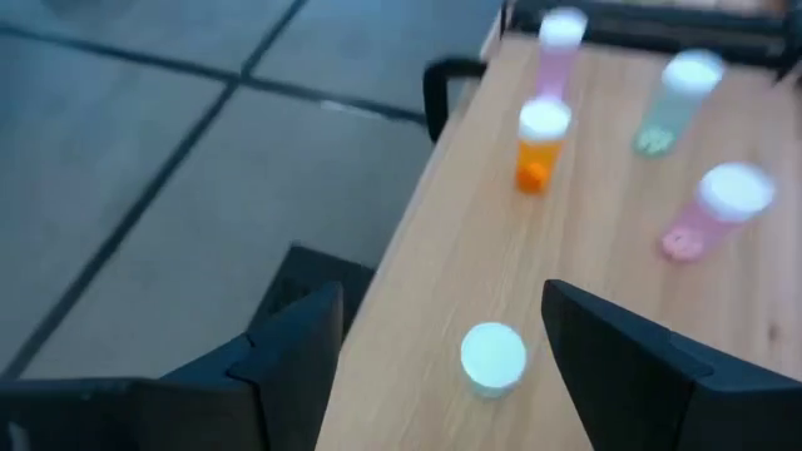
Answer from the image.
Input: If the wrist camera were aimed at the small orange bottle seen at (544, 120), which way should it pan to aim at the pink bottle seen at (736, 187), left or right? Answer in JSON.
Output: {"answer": "right"}
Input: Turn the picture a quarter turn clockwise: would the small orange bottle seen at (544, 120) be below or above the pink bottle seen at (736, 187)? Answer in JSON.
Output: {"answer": "above"}
